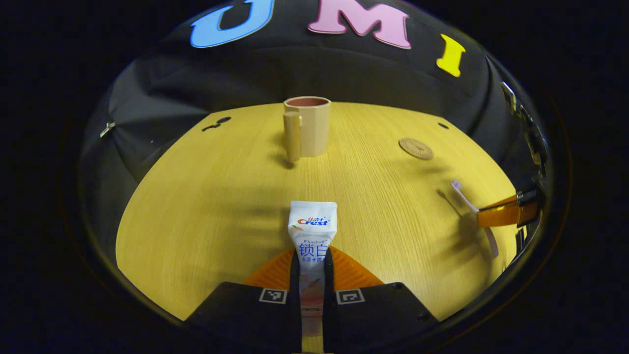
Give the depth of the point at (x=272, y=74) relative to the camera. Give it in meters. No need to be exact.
0.41 meters.
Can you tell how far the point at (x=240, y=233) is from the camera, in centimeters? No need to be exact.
17 centimeters.
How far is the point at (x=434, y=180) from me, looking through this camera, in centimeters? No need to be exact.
23 centimeters.
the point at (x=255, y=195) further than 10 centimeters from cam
Yes.
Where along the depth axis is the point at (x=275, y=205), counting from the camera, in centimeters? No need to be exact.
20 centimeters.
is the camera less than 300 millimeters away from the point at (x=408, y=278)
Yes.
